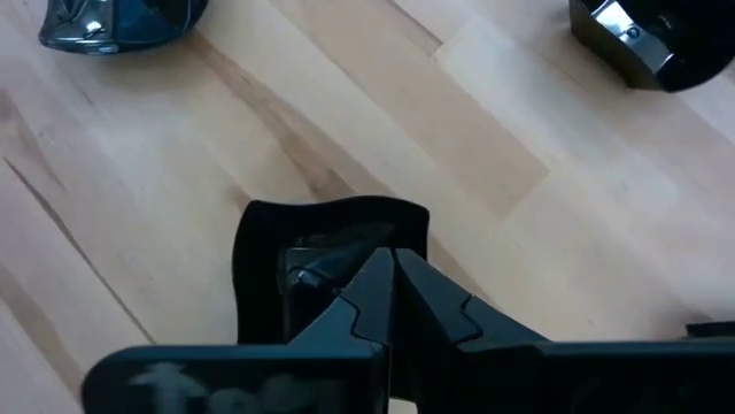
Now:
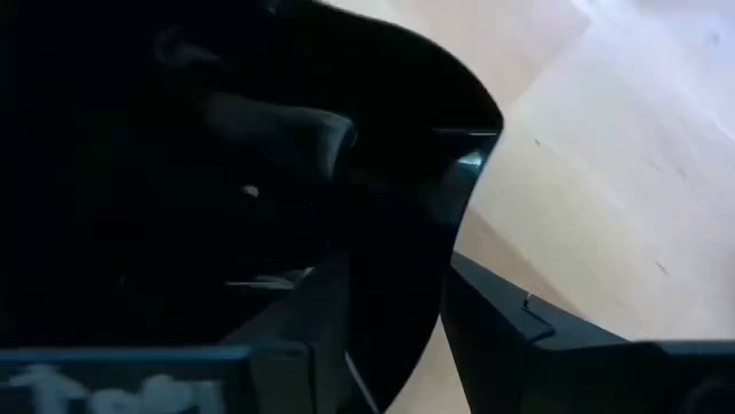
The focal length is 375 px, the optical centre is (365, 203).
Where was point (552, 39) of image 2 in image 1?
[527, 180]
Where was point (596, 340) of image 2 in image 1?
on the gripper
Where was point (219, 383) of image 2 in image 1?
on the gripper
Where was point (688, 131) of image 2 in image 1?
[607, 239]
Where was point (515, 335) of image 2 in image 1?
on the gripper
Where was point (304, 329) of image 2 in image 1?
on the gripper
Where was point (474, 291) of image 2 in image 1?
on the gripper
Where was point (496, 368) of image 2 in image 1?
on the gripper
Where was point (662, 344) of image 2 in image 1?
on the gripper
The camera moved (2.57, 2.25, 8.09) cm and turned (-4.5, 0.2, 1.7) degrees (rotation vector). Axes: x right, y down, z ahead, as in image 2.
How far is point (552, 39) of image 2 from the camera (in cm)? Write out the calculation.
Match in image 1: (527, 180)
Lens distortion: small
Without the rotation = (527, 180) rotated by (4.5, -0.2, -1.7) degrees = (526, 145)
Parallax in y = 145 - 39 = 106 px
Pixels from centre = 145 - 203 = -58 px
Depth = (focal length * move down - pixels from centre * move ahead) / parallax = (375 * 2.25 - (-58) * 8.09) / 106 = (843.75 - (-469.22)) / 106 = 1312.97 / 106 = 12.4 cm
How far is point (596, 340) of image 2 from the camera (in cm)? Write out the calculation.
Match in image 1: it moves with the camera, so can't triangulate
Depth: about 5.7 cm
